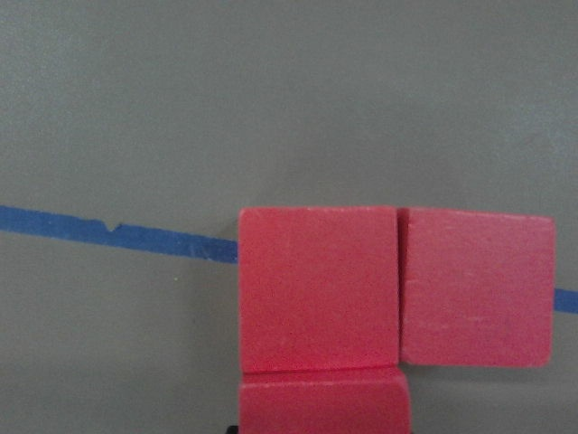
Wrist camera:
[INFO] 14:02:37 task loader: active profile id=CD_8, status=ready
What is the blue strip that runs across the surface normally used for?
It looks like tape, which is normally used for marking lines or sticking things down.
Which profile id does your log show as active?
The active profile id is CD_8.
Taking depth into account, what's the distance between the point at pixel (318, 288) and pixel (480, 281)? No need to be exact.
Approximately 5 cm.
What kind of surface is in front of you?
A plain grey surface
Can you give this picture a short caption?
Red blocks beside blue tape
